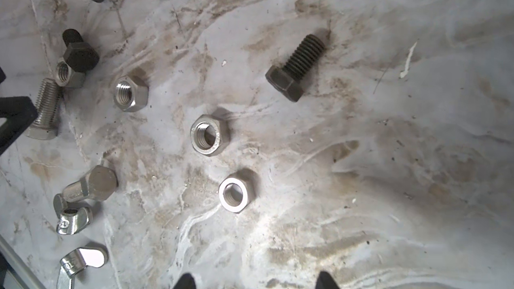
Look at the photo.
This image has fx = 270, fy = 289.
In the photo, does the hex nut near x=68, y=79 sit to the right or to the left of the fingertips?
Left.
Name the horizontal side of the silver nut near x=130, y=90, as seen in the picture, where the gripper is.
Right.
